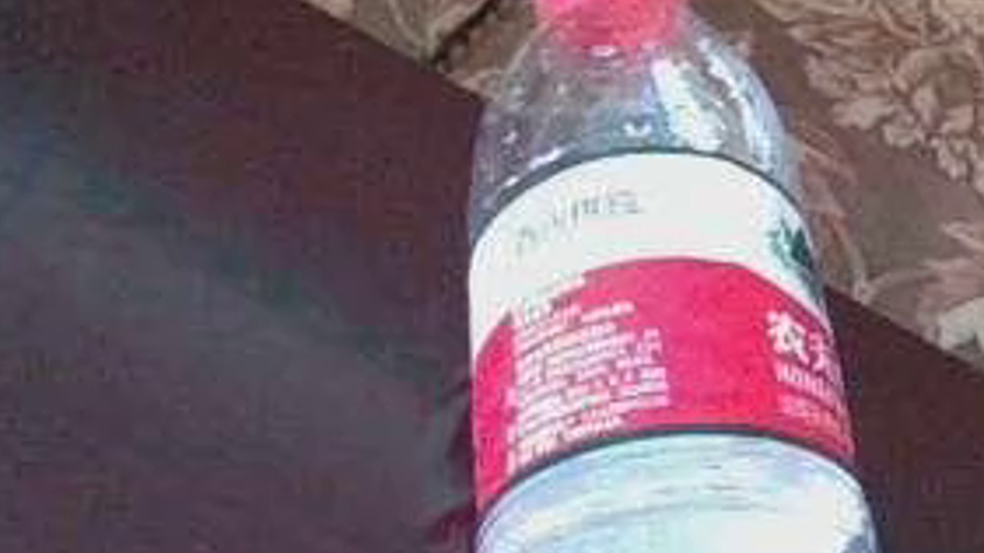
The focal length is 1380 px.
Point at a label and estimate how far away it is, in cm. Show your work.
Pixel: (642, 292)
Endpoints: (472, 342), (819, 298)
Apparent size = √((819 − 472)² + (342 − 298)²) = 350 px
Actual size ≈ 5.9 cm
Distance = focal length × actual size / apparent size = 1380 × 5.9 / 350 = 23.3 cm
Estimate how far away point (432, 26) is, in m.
0.841
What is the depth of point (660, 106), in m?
0.241
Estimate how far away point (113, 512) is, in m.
0.237
